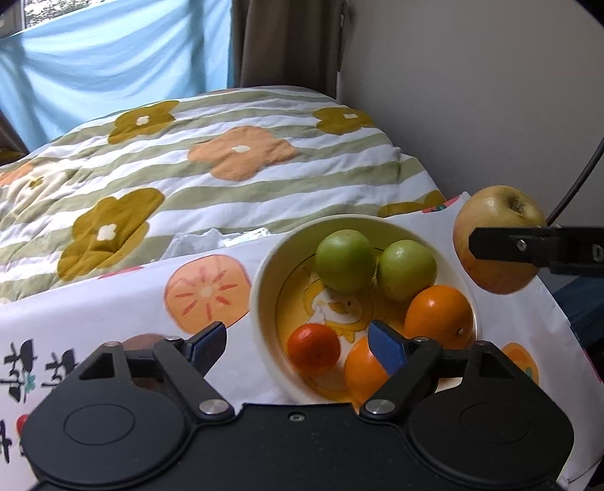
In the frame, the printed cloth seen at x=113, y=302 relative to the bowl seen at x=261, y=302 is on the left.
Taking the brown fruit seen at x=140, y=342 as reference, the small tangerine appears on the right side in the photo.
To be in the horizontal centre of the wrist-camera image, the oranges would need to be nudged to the left.
